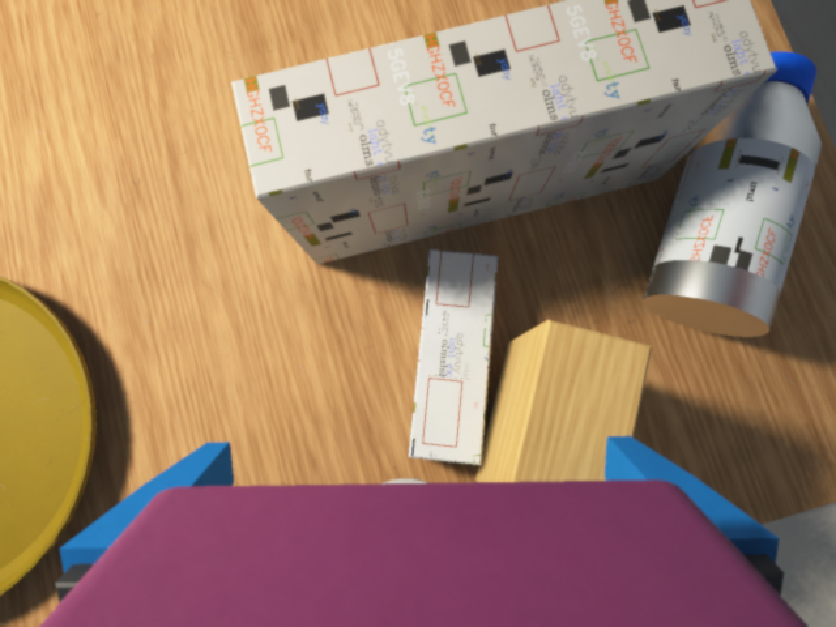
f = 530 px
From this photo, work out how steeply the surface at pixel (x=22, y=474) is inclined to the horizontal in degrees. Roughly 0 degrees.
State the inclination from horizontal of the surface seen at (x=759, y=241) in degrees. Roughly 4 degrees.
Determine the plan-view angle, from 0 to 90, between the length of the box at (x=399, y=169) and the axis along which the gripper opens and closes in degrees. Roughly 13 degrees.
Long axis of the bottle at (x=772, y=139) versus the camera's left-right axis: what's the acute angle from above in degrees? Roughly 70 degrees.
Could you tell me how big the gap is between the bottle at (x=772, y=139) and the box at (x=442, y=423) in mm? Roughly 63 mm.
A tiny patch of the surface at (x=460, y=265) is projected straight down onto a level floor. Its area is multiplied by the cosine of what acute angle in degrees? Roughly 0 degrees.
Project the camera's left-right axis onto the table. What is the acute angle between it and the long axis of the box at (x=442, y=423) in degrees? Roughly 84 degrees.
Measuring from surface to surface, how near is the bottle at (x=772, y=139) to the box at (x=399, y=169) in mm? Roughly 4 mm.
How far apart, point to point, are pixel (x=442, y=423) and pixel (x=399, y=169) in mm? Roughly 104 mm.
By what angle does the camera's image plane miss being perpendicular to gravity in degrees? Roughly 8 degrees.
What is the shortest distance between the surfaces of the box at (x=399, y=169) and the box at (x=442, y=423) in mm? Roughly 12 mm.
